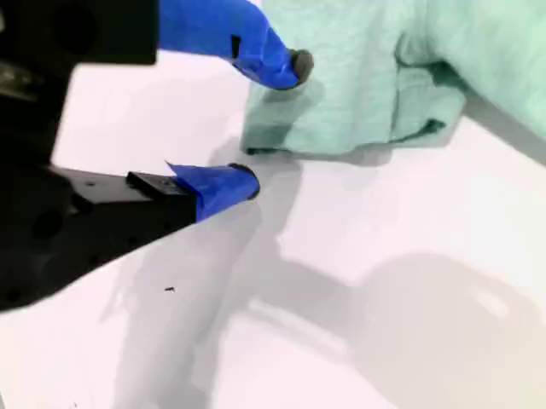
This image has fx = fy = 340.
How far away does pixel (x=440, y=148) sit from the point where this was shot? 7.9 cm
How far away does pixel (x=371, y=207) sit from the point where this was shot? 8.7 cm
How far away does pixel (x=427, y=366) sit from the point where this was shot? 7.5 cm
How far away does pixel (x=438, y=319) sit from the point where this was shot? 7.4 cm
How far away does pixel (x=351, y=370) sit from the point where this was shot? 8.5 cm
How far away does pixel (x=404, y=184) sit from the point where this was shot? 8.3 cm
